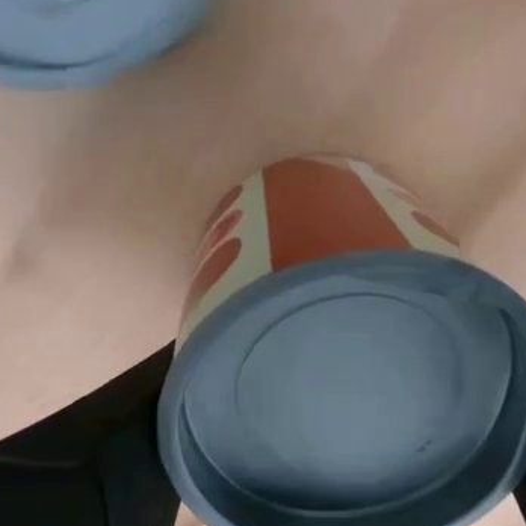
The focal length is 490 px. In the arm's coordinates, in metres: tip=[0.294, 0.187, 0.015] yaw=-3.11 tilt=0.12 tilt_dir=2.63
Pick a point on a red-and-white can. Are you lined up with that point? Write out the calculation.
Red-and-white can: at (355, 372)
Spot straight below the gripper: (347, 351)
Offset right in the picture ≈ -0.003 m
Offset up in the picture ≈ 0.011 m (measured parallel to the ground, though from here the point appears below the landing spot)
Picture right, in the arm's axes = (cos(yaw), sin(yaw)) = (cos(-3.11), sin(-3.11)) = (-1.000, -0.032)
Picture up, in the arm's axes = (-sin(yaw), cos(yaw)) = (0.032, -1.000)
Move = offset right × picture right + offset up × picture up = -0.003 × (-1.000, -0.032) + 0.011 × (0.032, -1.000) = (0.003, -0.011) m
New position = tip + move = (0.294, 0.187) + (0.003, -0.011) = (0.297, 0.176) m
Length of the move = √(0.003² + (-0.011)²) = 0.011 m
Lined up (within 0.02 m)? 0.011 < 0.02, so yes
